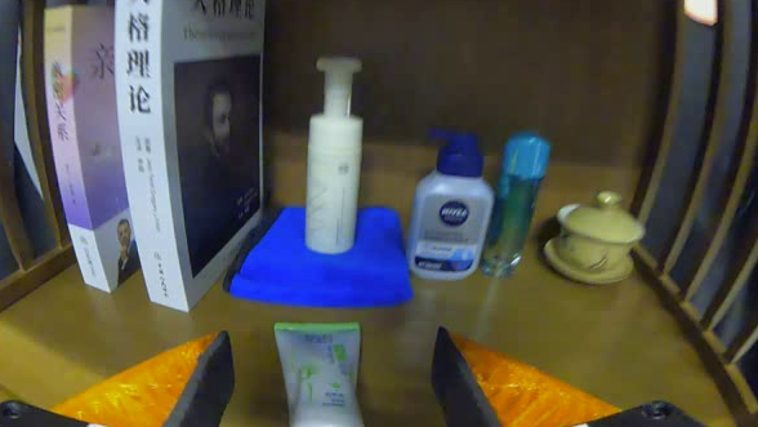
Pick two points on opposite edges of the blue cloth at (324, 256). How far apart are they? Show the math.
Physical size ≈ 12.5 cm
Edge pixels: (246, 256), (404, 256)
Size in the image = 404 − 246 = 158 px
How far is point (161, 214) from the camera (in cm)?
25.2
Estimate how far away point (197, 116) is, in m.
0.268
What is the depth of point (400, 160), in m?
0.420
